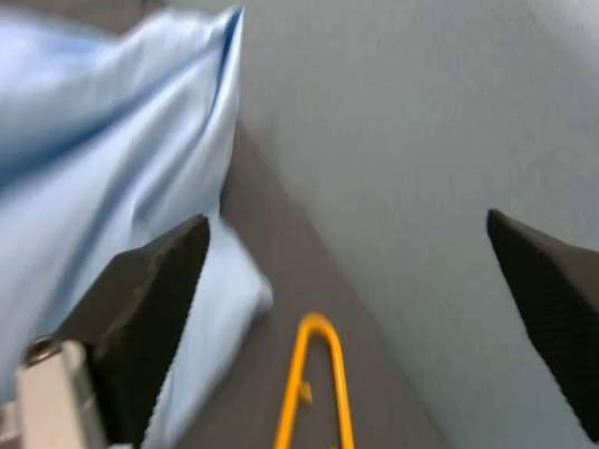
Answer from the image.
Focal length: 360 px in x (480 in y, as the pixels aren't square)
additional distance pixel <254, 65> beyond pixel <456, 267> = 0.14 metres.
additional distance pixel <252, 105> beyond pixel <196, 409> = 0.30 metres.
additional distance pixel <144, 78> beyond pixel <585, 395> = 0.22 metres.
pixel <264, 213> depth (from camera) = 0.47 metres.
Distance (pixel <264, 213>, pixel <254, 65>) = 0.20 metres.
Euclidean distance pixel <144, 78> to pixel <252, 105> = 0.29 metres.
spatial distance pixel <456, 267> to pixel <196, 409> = 0.31 metres.
